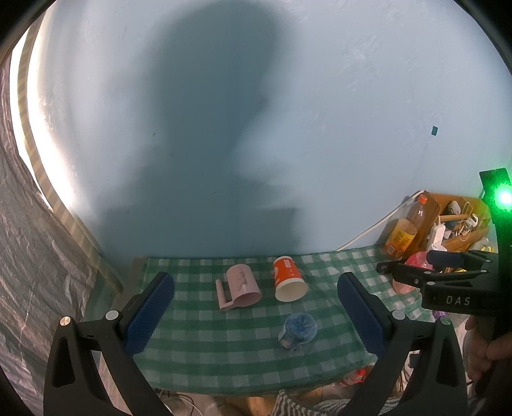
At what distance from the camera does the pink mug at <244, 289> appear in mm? 446 mm
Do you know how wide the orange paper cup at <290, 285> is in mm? 72 mm
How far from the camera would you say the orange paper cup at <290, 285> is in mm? 462 mm
